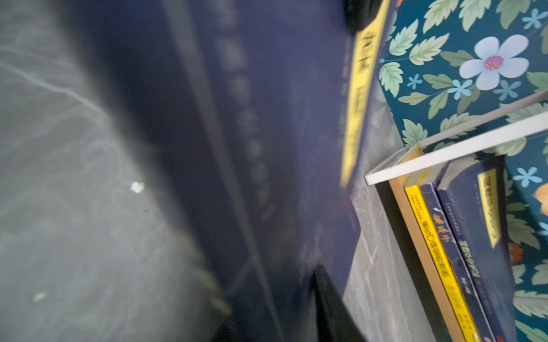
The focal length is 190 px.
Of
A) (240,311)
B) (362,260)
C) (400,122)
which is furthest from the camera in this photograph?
(400,122)

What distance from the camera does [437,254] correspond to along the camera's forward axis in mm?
208

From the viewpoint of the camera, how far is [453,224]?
19.9 centimetres

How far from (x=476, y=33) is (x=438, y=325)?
48.1 cm

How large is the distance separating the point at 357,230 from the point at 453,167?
167mm

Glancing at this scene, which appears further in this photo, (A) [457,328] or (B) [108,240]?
(A) [457,328]

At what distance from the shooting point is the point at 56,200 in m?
0.067

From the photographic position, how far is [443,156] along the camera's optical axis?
18.6cm

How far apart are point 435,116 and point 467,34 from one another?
0.495ft

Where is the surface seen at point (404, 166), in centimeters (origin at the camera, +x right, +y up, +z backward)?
(12.7, -0.2, -20.7)

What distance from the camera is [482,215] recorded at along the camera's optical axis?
0.242 metres

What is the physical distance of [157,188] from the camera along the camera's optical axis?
0.087m

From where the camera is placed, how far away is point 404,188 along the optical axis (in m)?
0.217

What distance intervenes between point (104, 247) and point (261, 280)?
6.7cm

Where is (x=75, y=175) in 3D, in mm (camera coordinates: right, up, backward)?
(-79, -4, -72)

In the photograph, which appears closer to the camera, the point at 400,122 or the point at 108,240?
the point at 108,240

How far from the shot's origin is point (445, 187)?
19.9 cm
